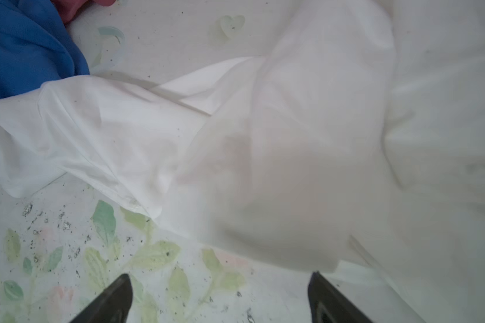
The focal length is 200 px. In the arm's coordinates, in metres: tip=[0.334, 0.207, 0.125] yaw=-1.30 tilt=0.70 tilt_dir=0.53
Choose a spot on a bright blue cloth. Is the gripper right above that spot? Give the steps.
Bright blue cloth: at (8, 34)
Where the gripper would land: (241, 247)
Gap right in the image ≈ -0.295 m
Gap up in the image ≈ 0.254 m
Image right, in the arm's axes = (cos(yaw), sin(yaw)) = (cos(-1.30), sin(-1.30)) = (0.267, -0.964)
Image up, in the arm's axes = (-sin(yaw), cos(yaw)) = (0.964, 0.267)
Move = gap right · image right + gap up · image up = -0.295 · (0.267, -0.964) + 0.254 · (0.964, 0.267) = (0.166, 0.352) m
Target = tip + move = (0.334, 0.207) + (0.166, 0.352) = (0.500, 0.559) m
Length of the move = √(0.166² + 0.352²) = 0.389 m
Lined up (within 0.02 m)? 0.389 ≥ 0.02, so no
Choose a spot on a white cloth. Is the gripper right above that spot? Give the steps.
White cloth: at (293, 107)
Where the gripper would land: (241, 247)
Gap right in the image ≈ 0.052 m
Gap up in the image ≈ 0.107 m
Image right, in the arm's axes = (cos(yaw), sin(yaw)) = (cos(-1.30), sin(-1.30)) = (0.267, -0.964)
Image up, in the arm's axes = (-sin(yaw), cos(yaw)) = (0.964, 0.267)
Move = gap right · image right + gap up · image up = 0.052 · (0.267, -0.964) + 0.107 · (0.964, 0.267) = (0.117, -0.022) m
Target = tip + move = (0.334, 0.207) + (0.117, -0.022) = (0.451, 0.185) m
Length of the move = √(0.117² + (-0.022)²) = 0.119 m
Lined up (within 0.02 m)? 0.119 ≥ 0.02, so no
